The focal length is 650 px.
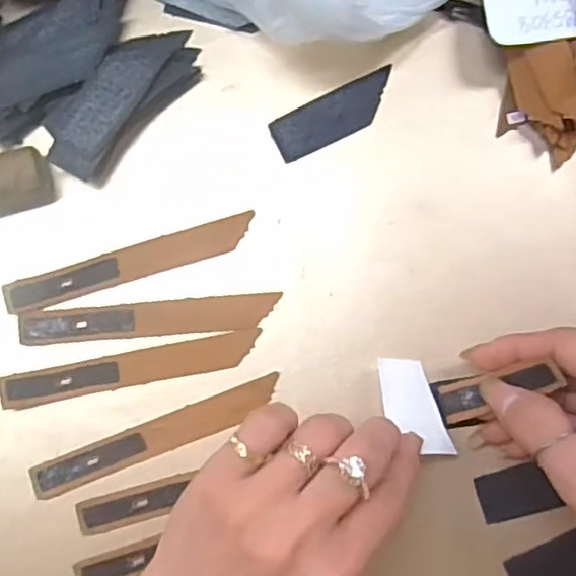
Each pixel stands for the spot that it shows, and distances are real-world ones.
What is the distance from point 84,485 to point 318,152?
0.197m

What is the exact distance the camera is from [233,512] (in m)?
0.229

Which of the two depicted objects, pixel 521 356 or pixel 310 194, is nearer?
pixel 521 356

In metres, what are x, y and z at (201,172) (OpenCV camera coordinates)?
(-0.043, -0.056, 0.326)

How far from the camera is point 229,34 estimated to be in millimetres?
334

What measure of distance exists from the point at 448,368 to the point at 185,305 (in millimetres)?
130

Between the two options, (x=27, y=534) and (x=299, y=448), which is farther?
(x=27, y=534)

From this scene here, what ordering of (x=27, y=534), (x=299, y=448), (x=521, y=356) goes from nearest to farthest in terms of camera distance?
(x=299, y=448) → (x=521, y=356) → (x=27, y=534)

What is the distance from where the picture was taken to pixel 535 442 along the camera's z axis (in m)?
0.251

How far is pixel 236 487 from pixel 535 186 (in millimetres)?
203

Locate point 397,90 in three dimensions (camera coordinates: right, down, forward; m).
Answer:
(0.053, -0.095, 0.325)

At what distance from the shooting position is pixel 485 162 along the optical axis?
1.059ft

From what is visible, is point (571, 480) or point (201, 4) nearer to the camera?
point (571, 480)

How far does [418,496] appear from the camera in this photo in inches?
11.91

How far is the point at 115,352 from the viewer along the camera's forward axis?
0.315 m

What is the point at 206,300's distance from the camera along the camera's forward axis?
31.8 centimetres

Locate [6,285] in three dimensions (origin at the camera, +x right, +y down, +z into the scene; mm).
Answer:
(-138, -1, 318)

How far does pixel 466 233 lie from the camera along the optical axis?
321mm

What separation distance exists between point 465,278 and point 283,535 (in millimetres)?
161

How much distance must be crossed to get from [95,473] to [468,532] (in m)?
0.179

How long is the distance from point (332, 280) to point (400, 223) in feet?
0.143

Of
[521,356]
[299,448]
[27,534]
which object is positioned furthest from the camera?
[27,534]

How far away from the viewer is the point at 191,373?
0.313 m
